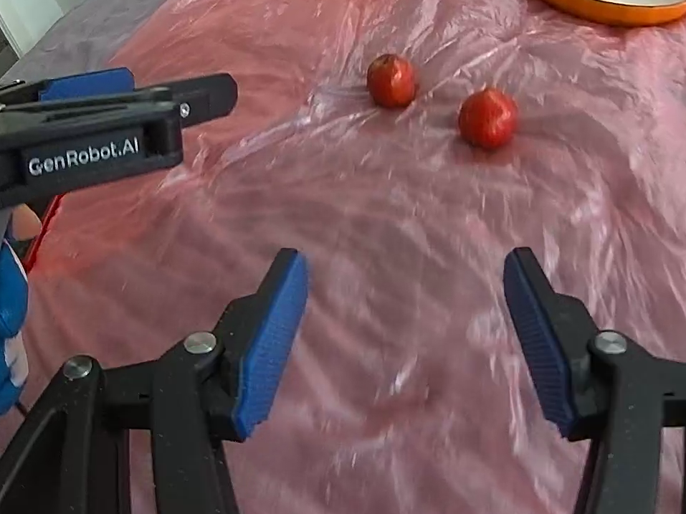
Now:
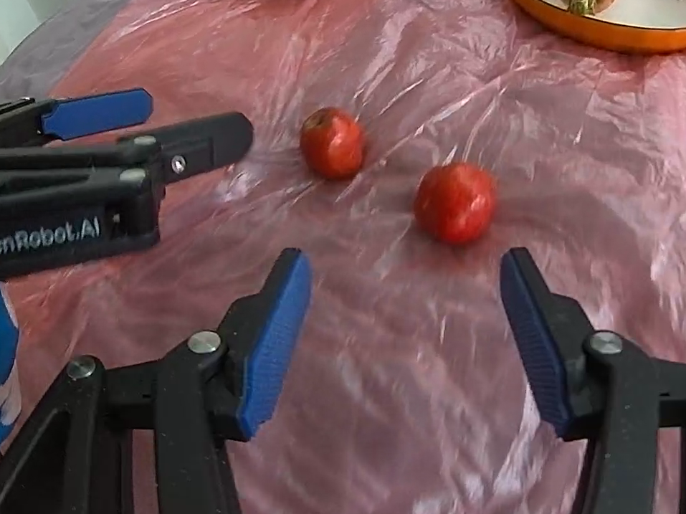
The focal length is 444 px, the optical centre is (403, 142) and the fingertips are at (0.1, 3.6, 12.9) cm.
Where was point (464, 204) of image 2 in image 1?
[495, 118]
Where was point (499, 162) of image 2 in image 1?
[517, 94]
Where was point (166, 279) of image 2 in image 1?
[258, 180]
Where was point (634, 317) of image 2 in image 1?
[619, 196]
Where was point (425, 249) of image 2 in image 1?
[466, 150]
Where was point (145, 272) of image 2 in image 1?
[237, 176]
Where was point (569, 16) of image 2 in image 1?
out of view
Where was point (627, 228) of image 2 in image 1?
[611, 135]
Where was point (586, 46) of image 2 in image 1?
[582, 19]
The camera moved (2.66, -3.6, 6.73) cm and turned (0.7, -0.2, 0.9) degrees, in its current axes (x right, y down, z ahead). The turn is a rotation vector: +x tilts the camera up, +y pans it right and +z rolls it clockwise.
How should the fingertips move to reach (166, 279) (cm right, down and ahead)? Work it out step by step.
In image 1: (258, 180)
Lens distortion: too large to triangulate
Depth by eye: about 17.4 cm
Right of the camera: about -10.8 cm
Down from the camera: about 6.2 cm
From the fingertips = (right, down, depth) - fingertips = (-10.8, 6.2, 17.4) - (0.1, 3.6, 12.9) = (-10.9, 2.6, 4.5) cm
Between the fingers? no
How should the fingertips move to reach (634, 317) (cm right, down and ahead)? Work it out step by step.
In image 1: (619, 196)
Lens distortion: too large to triangulate
Depth by eye: about 13.5 cm
Right of the camera: about 8.3 cm
Down from the camera: about 6.3 cm
From the fingertips = (right, down, depth) - fingertips = (8.3, 6.3, 13.5) - (0.1, 3.6, 12.9) = (8.2, 2.7, 0.6) cm
Between the fingers? no
